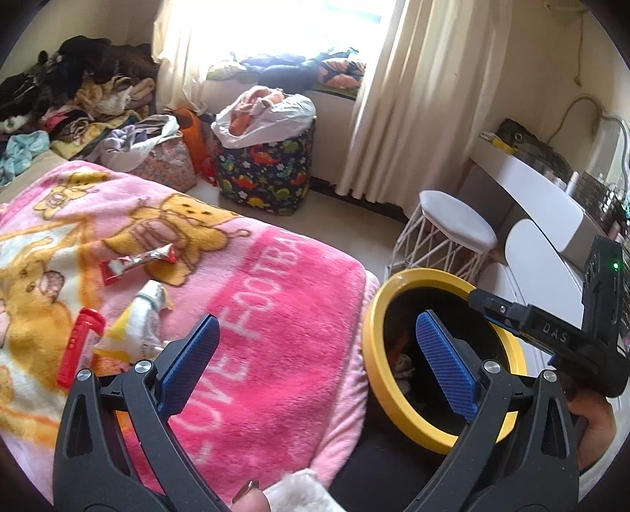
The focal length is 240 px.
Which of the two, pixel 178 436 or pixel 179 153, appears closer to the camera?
pixel 178 436

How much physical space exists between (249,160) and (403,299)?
38.23 inches

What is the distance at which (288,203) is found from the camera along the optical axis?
1.244m

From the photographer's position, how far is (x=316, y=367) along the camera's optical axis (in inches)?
8.86

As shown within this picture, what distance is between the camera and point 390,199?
4.514 ft

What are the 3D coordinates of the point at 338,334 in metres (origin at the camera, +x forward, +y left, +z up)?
(0.263, -0.027, -0.095)

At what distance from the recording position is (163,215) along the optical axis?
0.314 m

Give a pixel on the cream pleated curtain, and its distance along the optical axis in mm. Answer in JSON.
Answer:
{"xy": [414, 99], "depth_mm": 967}

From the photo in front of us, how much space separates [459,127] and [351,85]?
24.71 inches

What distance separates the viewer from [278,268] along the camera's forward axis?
0.316 m

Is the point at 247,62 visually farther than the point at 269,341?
Yes

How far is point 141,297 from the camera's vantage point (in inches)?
7.51

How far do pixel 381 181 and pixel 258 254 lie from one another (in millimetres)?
1130

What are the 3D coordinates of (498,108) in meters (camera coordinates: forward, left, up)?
(0.875, -1.019, 0.788)

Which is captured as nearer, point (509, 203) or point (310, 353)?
point (310, 353)

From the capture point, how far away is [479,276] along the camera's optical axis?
2.571 feet

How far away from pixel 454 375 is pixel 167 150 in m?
1.420

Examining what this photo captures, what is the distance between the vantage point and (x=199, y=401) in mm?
164
